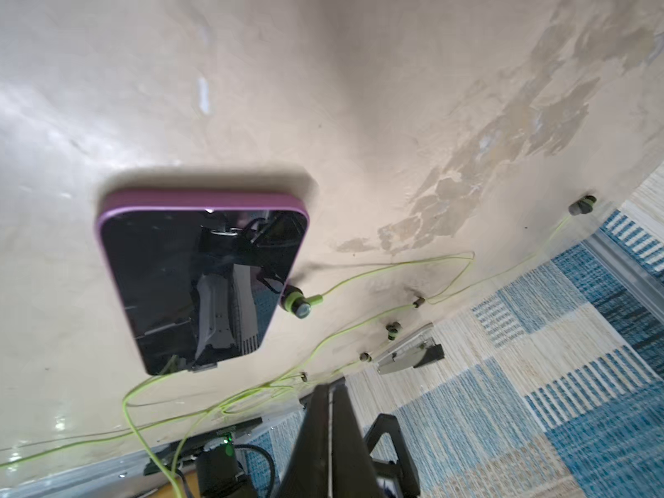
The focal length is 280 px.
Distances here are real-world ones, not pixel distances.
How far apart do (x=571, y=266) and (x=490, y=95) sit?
616mm

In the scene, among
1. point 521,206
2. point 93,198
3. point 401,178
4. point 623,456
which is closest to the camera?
point 93,198

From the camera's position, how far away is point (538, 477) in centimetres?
50.3

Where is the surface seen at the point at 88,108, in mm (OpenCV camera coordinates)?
(-57, -31, 66)

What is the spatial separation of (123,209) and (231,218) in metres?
0.031

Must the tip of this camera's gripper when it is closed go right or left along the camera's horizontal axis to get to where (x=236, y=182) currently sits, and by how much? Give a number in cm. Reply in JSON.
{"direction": "left", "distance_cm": 3.6}

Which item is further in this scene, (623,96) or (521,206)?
(521,206)

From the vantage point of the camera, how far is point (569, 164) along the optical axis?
21.0 cm

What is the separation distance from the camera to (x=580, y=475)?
48.0 centimetres

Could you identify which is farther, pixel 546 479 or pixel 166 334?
pixel 546 479

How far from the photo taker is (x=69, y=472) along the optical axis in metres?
0.293

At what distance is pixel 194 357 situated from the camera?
0.589 feet

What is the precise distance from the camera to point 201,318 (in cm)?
14.7

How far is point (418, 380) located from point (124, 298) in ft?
2.119

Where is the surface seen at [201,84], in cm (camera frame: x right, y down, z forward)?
(-3.3, -4.0, 7.1)

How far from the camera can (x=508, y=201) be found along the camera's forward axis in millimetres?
216

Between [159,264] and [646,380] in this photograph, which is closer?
[159,264]

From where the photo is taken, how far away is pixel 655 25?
4.93 inches

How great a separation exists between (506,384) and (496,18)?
64.3cm

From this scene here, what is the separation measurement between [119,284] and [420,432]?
67.5 centimetres

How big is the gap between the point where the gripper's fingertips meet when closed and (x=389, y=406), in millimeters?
637

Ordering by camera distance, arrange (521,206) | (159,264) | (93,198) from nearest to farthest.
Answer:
(93,198) → (159,264) → (521,206)

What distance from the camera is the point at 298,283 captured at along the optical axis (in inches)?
6.93

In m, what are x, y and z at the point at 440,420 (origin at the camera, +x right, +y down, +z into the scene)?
(0.232, 0.341, 0.595)

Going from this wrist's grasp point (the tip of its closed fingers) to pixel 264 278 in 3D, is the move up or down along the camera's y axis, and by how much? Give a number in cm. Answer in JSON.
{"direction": "up", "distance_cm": 3.5}

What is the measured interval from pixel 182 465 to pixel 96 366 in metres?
0.393

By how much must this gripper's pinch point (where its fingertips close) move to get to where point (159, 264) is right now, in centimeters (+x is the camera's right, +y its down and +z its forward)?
(-6.5, -4.3, 0.8)
